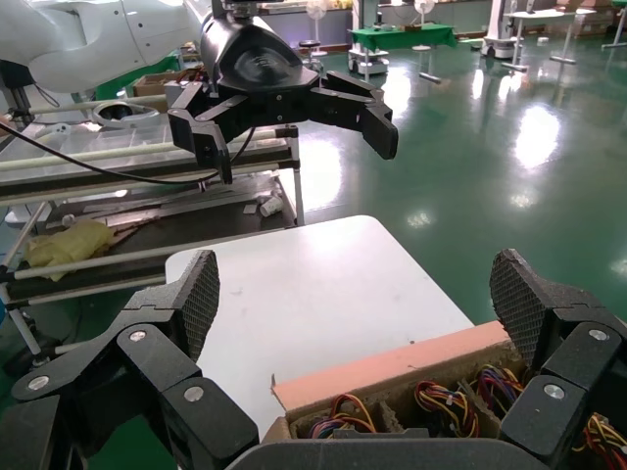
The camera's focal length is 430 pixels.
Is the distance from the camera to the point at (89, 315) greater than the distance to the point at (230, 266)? yes
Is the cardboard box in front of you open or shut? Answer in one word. Open
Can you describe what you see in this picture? My black gripper fingers are above a white tabletop and a cardboard box of colourful wires, with another robot arm, a cluttered rack and a shiny green floor beyond.
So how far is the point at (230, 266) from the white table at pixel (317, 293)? 0.23 meters
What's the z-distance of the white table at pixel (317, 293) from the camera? 0.92 meters
